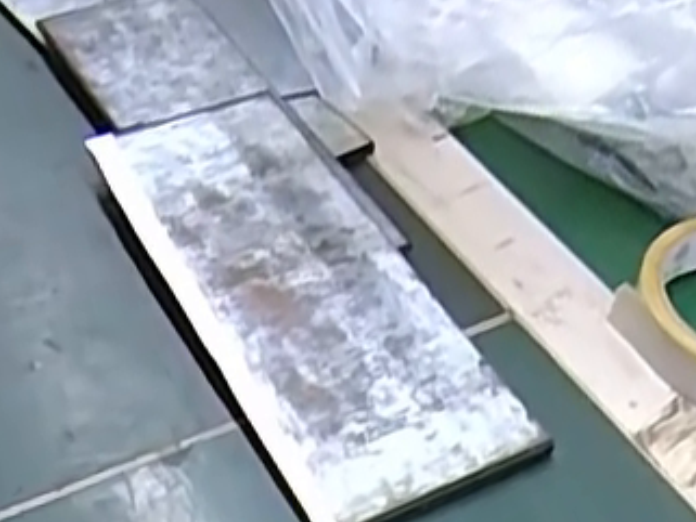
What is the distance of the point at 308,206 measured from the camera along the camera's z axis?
0.468m

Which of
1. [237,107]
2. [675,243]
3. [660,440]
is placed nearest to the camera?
[660,440]

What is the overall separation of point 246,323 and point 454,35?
12.1 cm

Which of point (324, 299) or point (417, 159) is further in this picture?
point (417, 159)

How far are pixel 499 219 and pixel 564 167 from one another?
2.16 inches

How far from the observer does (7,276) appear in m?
0.455

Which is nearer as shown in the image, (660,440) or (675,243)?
(660,440)

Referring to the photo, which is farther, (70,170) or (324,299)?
(70,170)

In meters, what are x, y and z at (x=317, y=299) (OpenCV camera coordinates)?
(-0.011, 0.014, 0.433)

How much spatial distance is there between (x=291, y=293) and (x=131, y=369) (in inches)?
2.48

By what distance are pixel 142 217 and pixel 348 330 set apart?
9.5 centimetres

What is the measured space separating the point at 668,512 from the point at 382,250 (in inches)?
5.57

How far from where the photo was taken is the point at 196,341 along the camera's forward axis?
42.1 centimetres

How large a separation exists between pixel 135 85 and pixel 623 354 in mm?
239

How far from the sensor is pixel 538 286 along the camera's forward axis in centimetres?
46.0

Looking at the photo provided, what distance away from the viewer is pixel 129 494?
0.379 meters

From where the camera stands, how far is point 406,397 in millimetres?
405

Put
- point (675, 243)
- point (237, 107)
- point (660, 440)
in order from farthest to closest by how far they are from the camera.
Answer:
point (237, 107) > point (675, 243) > point (660, 440)

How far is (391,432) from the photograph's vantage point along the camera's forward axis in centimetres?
39.4

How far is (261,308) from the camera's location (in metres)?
0.429

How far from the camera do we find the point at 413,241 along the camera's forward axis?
1.552 ft

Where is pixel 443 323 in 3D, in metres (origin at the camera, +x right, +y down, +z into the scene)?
(0.034, 0.022, 0.431)

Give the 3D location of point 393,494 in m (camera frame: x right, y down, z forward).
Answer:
(0.014, 0.073, 0.378)
